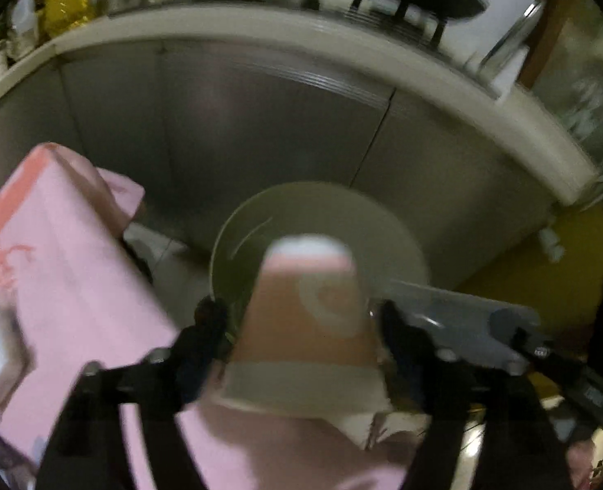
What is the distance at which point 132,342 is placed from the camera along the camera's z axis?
0.400 feet

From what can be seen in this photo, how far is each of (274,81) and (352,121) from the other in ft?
0.378

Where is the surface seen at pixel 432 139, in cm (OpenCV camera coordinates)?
(17.4, -14.1, 28.6)

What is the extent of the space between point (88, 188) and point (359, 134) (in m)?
0.370

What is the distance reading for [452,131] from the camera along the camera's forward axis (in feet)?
0.869

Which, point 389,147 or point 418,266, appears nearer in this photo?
point 418,266

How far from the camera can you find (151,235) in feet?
2.424

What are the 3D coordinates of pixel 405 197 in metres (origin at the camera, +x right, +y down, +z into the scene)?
(0.166, -0.075, 0.378)

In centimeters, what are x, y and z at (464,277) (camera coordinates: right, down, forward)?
(38.4, 7.7, 50.7)

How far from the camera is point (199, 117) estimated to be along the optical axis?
1.143 feet

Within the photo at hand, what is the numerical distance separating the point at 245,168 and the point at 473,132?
362 millimetres

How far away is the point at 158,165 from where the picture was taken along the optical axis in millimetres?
460

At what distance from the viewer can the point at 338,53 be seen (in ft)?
0.733

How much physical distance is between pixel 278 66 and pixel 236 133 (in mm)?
134

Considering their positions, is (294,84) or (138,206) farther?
(138,206)

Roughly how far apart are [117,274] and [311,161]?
30.9 cm

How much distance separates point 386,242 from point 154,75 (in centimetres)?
42.8

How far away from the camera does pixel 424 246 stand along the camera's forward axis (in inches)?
17.93

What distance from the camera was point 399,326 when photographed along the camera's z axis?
0.095 metres

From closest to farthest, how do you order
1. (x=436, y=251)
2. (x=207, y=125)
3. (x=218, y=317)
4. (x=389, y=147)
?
(x=218, y=317) < (x=389, y=147) < (x=207, y=125) < (x=436, y=251)

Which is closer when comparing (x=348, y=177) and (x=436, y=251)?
(x=348, y=177)

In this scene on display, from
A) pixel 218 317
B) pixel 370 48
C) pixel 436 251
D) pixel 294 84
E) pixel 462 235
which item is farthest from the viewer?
pixel 436 251

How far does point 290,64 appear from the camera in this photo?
10.10 inches
